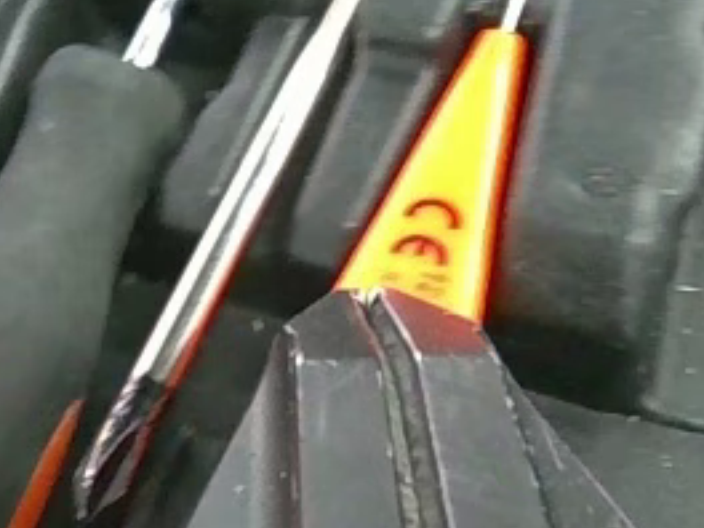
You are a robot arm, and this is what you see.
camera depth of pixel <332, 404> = 94 mm.
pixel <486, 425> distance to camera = 93 mm.
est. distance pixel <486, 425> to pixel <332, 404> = 14 mm.
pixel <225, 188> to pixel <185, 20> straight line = 27 mm.
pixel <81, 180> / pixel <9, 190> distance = 8 mm.
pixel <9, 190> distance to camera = 110 mm.
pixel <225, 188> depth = 114 mm.
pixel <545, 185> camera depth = 108 mm.
